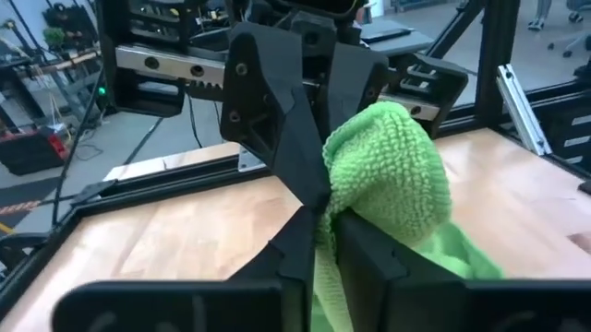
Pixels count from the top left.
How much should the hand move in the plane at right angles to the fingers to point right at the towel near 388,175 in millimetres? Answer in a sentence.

It needs 16 mm right and 23 mm up.

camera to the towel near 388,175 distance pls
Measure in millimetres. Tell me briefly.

88 mm, roughly.

